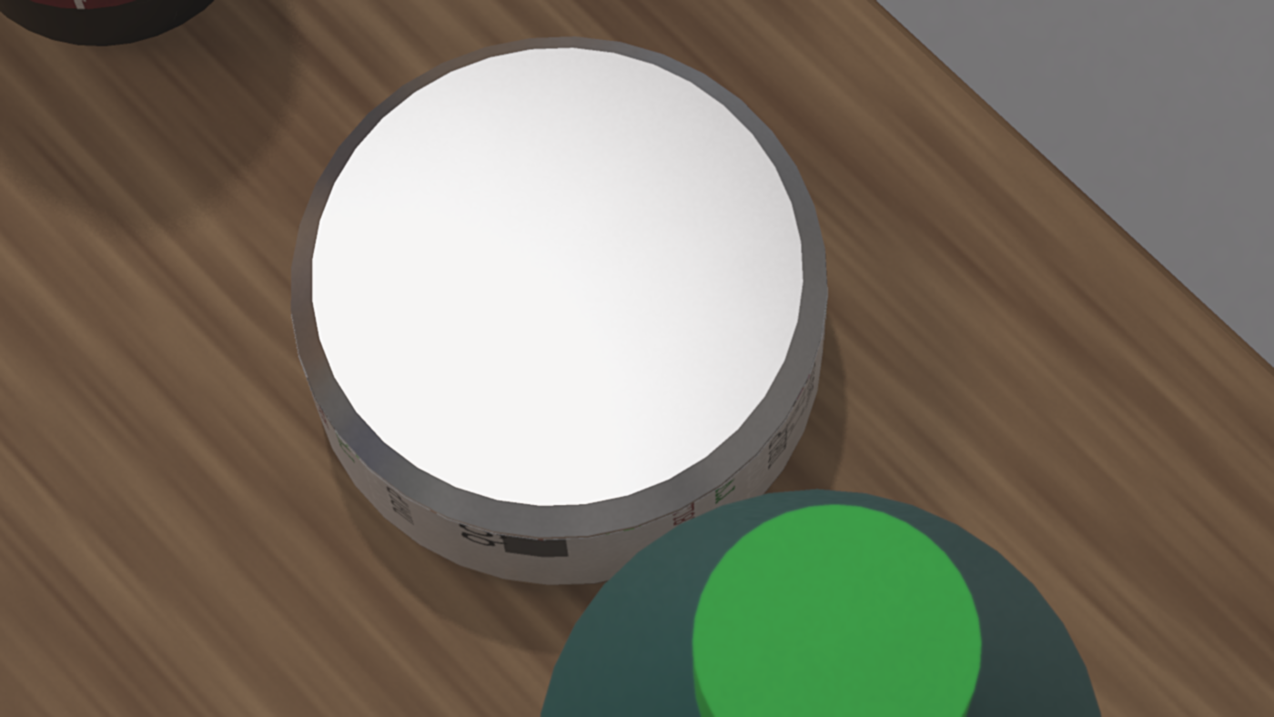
**Of the spot at pixel (925, 583) and the can at (560, 306), which lies nearer to the camera?
[A] the can at (560, 306) [B] the spot at pixel (925, 583)**
[B] the spot at pixel (925, 583)

**At what distance from the camera does the spot at pixel (522, 126) appear?
[A] 125.3 centimetres [B] 52.3 centimetres [C] 81.0 centimetres**
[B] 52.3 centimetres

**I want to know how far the spot at pixel (321, 378) is from the can at (560, 306).
[A] 1.2 centimetres [B] 2.1 centimetres [C] 7.0 centimetres [D] 3.9 centimetres**
[D] 3.9 centimetres

